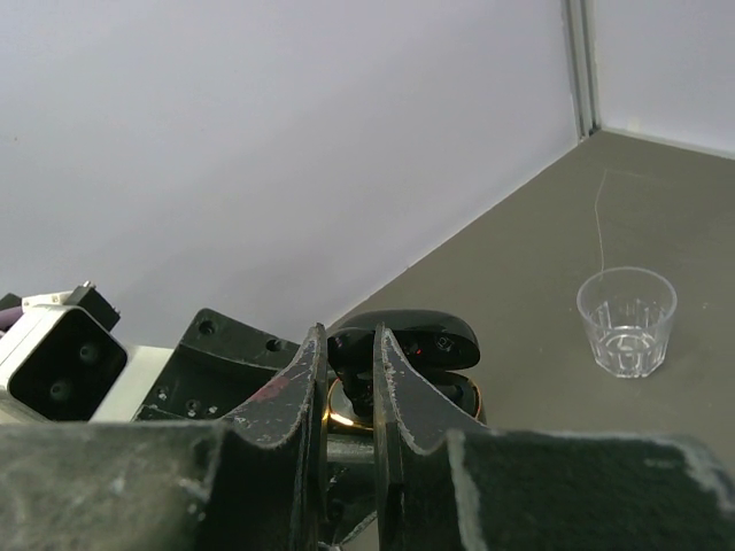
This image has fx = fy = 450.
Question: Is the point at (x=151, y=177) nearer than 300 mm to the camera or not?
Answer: No.

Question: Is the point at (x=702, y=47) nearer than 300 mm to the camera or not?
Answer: No.

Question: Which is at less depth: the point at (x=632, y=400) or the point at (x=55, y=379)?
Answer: point at (x=55, y=379)

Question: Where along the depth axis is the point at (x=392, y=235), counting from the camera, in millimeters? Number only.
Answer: 750

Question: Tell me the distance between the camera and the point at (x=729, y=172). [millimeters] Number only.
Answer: 602

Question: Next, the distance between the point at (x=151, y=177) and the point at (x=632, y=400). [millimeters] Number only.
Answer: 592

